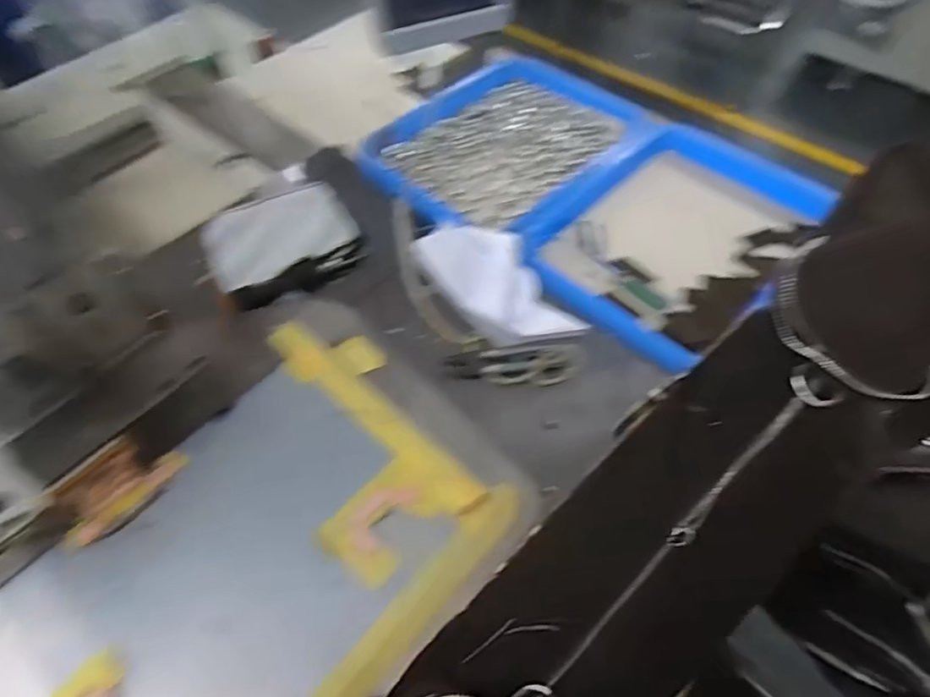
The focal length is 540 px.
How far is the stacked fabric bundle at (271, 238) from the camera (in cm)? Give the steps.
Endpoints: (208, 271), (355, 220)
Physical size ≈ 14.7 cm
Size in the image = √((355 - 208)² + (271 - 220)²) = 156 px
Distance = focal length × physical size / size in the image = 540 × 14.7 / 156 = 50.9 cm
